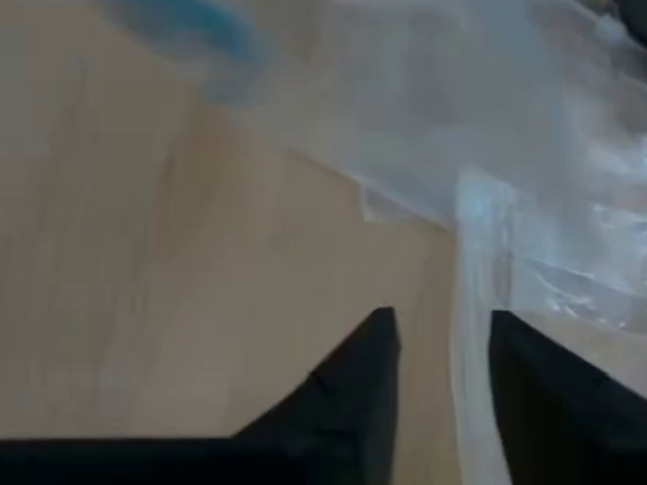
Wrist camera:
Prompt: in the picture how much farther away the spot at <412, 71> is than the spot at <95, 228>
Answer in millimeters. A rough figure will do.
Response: 38 mm.

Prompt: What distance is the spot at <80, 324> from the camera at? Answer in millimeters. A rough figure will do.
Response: 185 mm.

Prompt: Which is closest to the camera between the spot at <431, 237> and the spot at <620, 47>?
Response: The spot at <431, 237>.

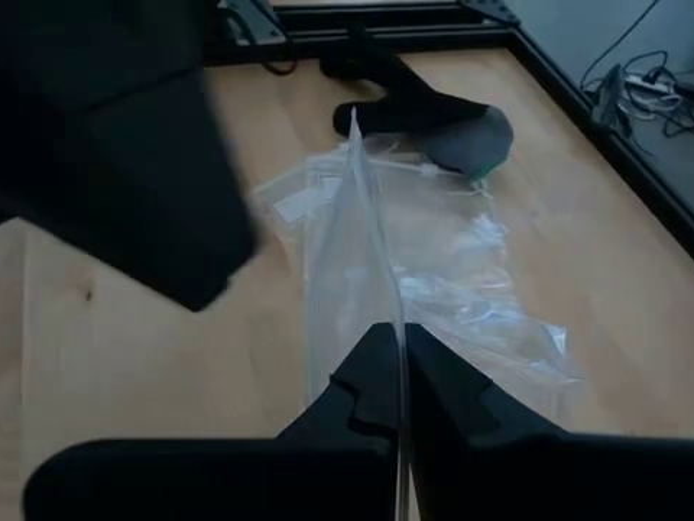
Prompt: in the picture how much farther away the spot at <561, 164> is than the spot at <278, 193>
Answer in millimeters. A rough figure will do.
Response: 78 mm.

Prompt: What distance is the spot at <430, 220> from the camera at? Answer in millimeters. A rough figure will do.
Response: 387 mm.

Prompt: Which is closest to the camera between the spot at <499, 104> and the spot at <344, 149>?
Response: The spot at <344, 149>.

